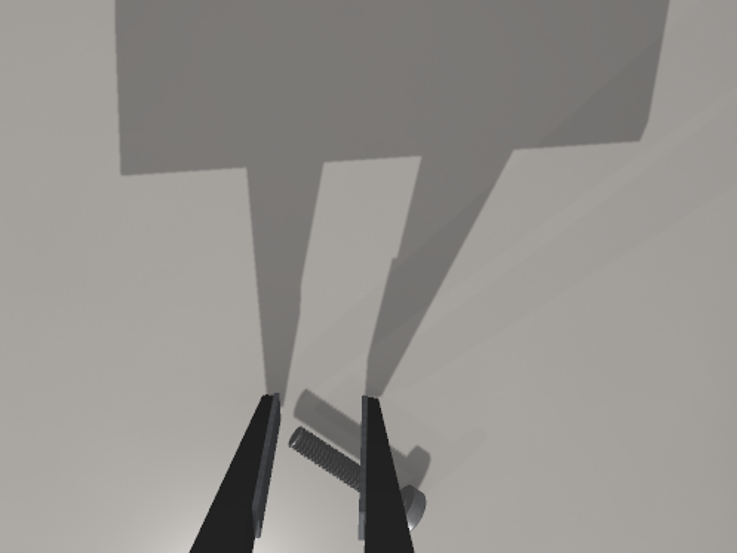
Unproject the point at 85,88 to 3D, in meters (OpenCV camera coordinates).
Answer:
(-0.063, -0.042, 0.144)

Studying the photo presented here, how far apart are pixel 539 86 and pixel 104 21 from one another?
0.098 meters

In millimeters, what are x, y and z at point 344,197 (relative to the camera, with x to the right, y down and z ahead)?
(-6, -19, 155)

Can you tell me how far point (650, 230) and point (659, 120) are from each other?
0.087 feet

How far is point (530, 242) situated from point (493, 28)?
0.051 m

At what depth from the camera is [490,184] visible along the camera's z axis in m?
0.156

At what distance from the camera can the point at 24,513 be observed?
0.168 meters

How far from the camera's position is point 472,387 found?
6.64 inches

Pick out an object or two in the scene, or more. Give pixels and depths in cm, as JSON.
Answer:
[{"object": "bolt", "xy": [352, 470], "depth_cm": 16.3}]

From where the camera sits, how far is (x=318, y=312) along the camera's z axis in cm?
16.1

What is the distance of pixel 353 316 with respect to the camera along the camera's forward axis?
0.162m

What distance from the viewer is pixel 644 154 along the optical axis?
158 millimetres

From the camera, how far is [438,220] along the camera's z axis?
158 mm

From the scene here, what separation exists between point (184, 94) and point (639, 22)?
0.346 feet

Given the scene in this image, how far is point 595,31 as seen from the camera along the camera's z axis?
0.491 feet
